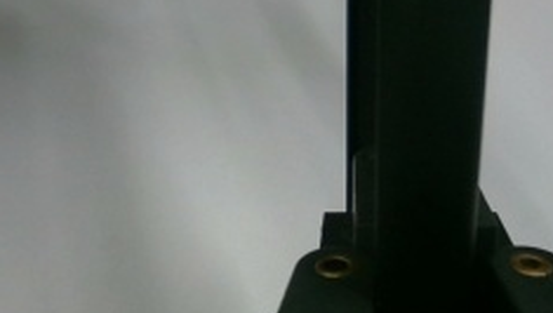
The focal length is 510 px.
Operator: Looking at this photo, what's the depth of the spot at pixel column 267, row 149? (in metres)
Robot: 0.239 metres
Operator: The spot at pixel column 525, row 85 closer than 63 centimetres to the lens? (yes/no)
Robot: Yes
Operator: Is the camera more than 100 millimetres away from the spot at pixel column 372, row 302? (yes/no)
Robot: No
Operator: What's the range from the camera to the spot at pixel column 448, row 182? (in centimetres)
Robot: 6.1 centimetres
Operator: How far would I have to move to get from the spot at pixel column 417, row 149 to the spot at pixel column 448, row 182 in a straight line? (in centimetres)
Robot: 0.6 centimetres
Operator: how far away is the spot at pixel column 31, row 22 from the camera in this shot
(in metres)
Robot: 0.302 metres
